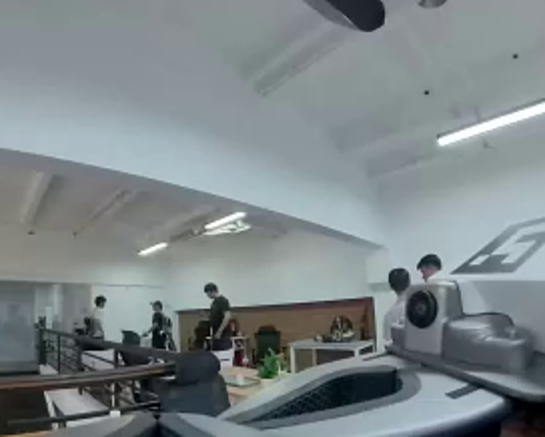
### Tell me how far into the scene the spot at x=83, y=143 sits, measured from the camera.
~149 cm

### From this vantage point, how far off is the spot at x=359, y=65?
~313 cm

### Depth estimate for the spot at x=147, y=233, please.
~626 cm

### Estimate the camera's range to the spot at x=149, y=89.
~203 cm

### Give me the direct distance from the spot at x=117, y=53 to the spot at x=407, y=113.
~340 cm

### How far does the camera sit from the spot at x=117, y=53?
~190 cm

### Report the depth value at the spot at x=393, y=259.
~473 cm

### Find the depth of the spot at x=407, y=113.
~392 cm

